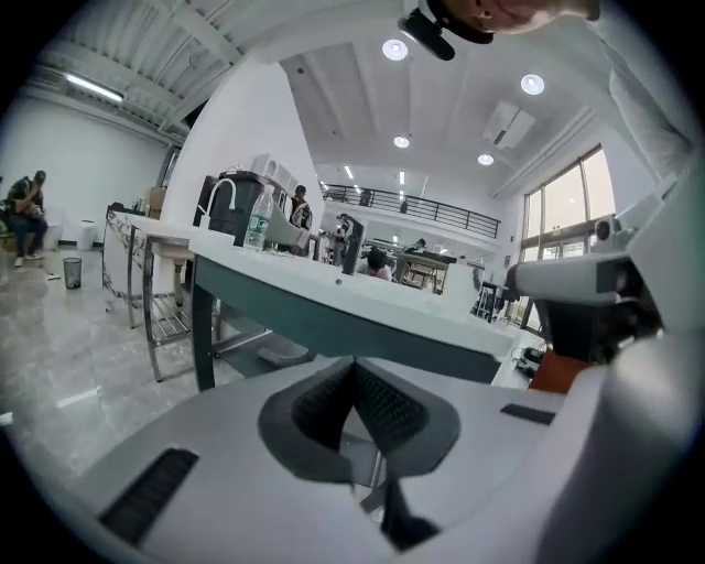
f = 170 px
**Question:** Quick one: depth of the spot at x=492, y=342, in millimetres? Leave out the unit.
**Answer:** 171

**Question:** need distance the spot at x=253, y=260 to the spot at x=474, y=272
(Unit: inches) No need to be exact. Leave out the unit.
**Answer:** 16

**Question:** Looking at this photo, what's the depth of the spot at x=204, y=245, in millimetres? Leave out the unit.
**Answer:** 314

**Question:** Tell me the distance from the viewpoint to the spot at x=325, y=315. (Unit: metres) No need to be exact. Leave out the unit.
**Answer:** 0.24

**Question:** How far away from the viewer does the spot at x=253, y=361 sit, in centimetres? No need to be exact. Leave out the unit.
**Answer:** 47

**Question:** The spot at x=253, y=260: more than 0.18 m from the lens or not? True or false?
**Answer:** True.

